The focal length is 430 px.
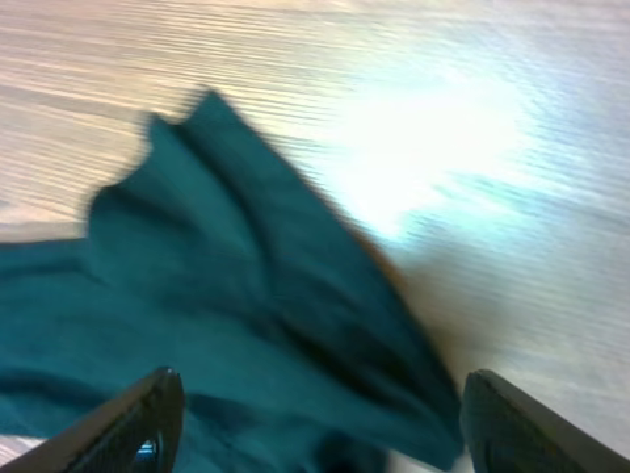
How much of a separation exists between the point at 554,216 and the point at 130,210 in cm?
28.1

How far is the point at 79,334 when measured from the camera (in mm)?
333

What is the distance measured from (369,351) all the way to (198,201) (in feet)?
0.50

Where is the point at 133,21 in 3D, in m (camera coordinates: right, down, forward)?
(-0.131, -0.154, 0.305)

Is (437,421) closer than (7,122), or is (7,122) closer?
(437,421)

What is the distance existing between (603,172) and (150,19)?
309 mm

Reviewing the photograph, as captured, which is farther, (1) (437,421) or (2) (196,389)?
(2) (196,389)

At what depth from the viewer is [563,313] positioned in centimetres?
24.0

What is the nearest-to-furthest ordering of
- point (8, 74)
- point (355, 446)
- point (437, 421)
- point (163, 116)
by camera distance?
point (437, 421)
point (355, 446)
point (163, 116)
point (8, 74)

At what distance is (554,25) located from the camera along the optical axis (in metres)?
0.23

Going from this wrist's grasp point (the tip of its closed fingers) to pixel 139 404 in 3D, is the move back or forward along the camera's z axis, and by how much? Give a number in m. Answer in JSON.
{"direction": "back", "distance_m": 0.021}

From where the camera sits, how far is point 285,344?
0.28m

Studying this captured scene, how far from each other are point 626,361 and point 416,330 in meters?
0.12

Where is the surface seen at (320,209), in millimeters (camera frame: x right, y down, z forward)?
(4, -17, 272)

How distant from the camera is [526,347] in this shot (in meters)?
0.25

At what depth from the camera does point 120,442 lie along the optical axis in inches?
2.67

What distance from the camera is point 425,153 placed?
25.5 centimetres

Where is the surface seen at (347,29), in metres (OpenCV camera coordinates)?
(0.020, -0.129, 0.264)

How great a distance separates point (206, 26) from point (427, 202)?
0.19 m

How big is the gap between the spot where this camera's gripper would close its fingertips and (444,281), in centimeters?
18.0

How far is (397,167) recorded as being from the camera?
0.26 metres

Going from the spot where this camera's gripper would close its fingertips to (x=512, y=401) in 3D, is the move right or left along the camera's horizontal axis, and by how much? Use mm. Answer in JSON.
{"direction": "right", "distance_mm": 33}

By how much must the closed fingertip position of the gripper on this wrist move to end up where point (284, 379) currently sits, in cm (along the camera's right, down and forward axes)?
(-2.2, 5.9, 18.6)

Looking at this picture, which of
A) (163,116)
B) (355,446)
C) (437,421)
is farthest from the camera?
(163,116)

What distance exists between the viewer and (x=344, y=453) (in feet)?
0.91

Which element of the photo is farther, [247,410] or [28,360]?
[28,360]

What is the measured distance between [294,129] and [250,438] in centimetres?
21.3
